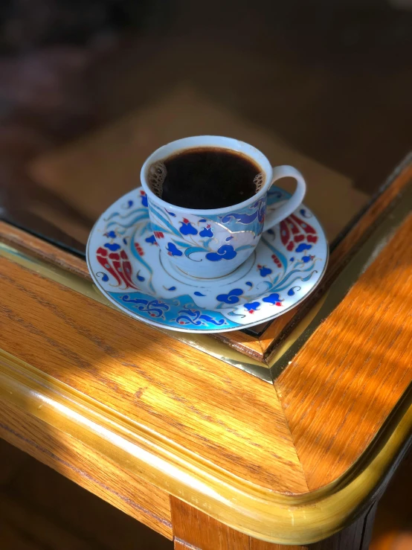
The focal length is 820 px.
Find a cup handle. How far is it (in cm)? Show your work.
Location: (291, 201)
Edges: (269, 228), (295, 168)
Size in pixels = √((295 - 269)² + (228 - 168)²) = 65 px
Physical size ≈ 3.3 cm
Depth = focal length × physical size / size in pixels = 820 × 3.3 / 65 = 41.6 cm
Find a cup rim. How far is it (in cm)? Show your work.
Location: (222, 146)
Edges: (140, 176), (271, 168)
Size in pixels = √((271 - 140)² + (176 - 168)²) = 131 px
Physical size ≈ 6.3 cm
Depth = focal length × physical size / size in pixels = 820 × 6.3 / 131 = 39.4 cm
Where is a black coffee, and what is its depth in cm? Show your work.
Location: (209, 178)
Edges: (163, 181), (260, 171)
Size in pixels = √((260 - 163)² + (181 - 171)²) = 98 px
Physical size ≈ 4.8 cm
Depth = focal length × physical size / size in pixels = 820 × 4.8 / 98 = 40.2 cm
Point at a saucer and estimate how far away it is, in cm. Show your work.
Location: (195, 295)
Edges: (88, 269), (323, 273)
Size in pixels = √((323 - 88)² + (273 - 269)²) = 235 px
Physical size ≈ 11.4 cm
Depth = focal length × physical size / size in pixels = 820 × 11.4 / 235 = 39.8 cm
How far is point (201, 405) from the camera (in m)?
0.352
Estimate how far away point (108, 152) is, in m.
0.511
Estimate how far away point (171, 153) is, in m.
0.412
